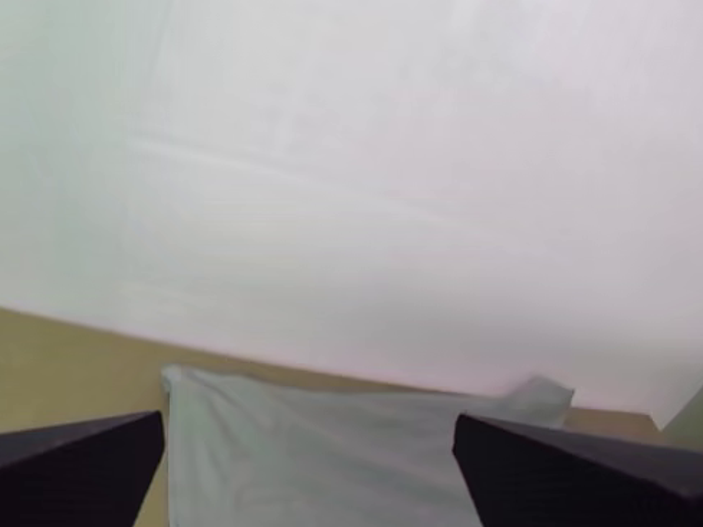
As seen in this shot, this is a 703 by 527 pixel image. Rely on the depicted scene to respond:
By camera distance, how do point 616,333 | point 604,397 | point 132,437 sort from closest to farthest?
1. point 132,437
2. point 616,333
3. point 604,397

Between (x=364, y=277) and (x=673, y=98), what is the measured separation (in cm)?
47.0

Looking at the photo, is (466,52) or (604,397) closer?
(466,52)

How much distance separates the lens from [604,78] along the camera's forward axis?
0.488 metres

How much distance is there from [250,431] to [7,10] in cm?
49.0

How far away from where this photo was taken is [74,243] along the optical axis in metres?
0.467

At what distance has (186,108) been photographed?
0.421m

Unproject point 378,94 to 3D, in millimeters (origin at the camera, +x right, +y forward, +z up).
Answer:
(28, 456, 162)

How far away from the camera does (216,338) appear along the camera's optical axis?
578 millimetres

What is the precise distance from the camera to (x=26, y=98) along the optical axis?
1.217ft

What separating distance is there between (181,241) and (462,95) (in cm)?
32.4

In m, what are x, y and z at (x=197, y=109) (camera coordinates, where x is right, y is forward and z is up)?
(-0.138, 0.424, 0.143)

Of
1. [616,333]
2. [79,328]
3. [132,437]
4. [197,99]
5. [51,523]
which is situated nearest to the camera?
[51,523]

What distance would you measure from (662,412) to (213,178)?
3.692 ft

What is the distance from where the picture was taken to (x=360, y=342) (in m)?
0.632

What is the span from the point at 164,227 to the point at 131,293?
0.314 ft

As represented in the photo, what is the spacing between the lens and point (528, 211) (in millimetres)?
574

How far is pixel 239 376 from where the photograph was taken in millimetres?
560

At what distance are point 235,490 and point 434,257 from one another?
13.41 inches

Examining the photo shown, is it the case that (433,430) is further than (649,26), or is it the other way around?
(433,430)

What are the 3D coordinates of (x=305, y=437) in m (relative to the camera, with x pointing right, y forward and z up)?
(-0.050, 0.528, -0.193)

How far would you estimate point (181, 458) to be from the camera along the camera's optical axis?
1.442ft

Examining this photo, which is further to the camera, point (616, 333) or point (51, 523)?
point (616, 333)
